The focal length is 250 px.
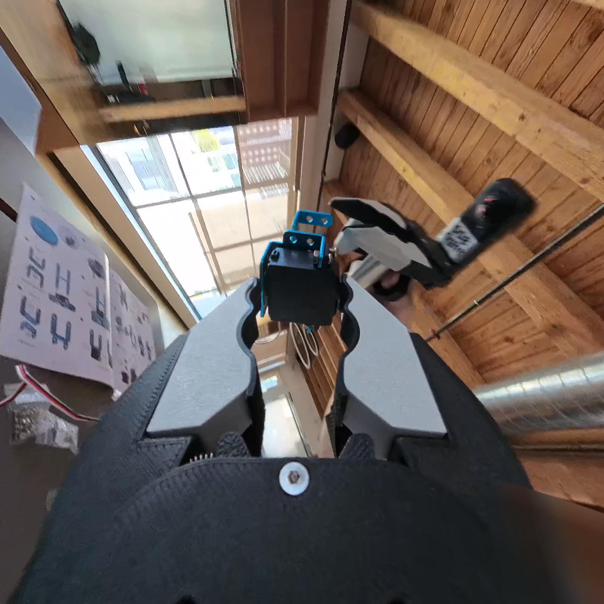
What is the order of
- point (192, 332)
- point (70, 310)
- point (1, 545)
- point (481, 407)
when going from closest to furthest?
point (481, 407)
point (192, 332)
point (1, 545)
point (70, 310)

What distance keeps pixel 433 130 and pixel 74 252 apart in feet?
9.587

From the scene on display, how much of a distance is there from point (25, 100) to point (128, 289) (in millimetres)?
1405

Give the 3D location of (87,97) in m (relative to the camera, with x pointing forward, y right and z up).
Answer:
(2.041, -1.724, 1.651)

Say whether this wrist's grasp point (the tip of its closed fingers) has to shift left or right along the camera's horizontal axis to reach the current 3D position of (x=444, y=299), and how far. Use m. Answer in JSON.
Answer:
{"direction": "right", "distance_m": 1.584}

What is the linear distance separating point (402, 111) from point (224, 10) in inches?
70.40

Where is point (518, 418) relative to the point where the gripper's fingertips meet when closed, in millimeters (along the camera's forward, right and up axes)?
(1488, 1405, -769)

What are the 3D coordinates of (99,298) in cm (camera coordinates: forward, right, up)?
(45.7, -36.5, 0.7)

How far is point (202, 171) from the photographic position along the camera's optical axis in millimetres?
3523

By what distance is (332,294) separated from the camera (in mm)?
138

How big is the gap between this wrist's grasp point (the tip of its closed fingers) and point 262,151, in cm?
398.1

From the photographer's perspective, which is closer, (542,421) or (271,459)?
(271,459)

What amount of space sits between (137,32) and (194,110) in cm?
57.9

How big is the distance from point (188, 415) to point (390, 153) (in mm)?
3010

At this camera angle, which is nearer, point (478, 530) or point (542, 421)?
point (478, 530)

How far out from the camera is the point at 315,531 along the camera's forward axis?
4.3 cm

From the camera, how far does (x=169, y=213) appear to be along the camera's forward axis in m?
3.861

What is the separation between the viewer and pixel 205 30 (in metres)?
2.027

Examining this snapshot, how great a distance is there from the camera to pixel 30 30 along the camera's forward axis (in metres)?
1.692

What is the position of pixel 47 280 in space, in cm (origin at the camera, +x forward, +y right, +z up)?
(35.6, -35.8, 3.0)

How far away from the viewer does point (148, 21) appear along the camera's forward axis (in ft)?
6.159

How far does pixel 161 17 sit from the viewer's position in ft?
6.182

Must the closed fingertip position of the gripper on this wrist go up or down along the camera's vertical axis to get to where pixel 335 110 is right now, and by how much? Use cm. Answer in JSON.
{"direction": "up", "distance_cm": 236.0}

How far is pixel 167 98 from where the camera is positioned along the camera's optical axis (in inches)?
89.52

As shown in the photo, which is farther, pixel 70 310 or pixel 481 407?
pixel 70 310

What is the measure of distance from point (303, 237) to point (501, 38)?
2.683 m

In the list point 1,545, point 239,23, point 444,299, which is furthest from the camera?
point 444,299
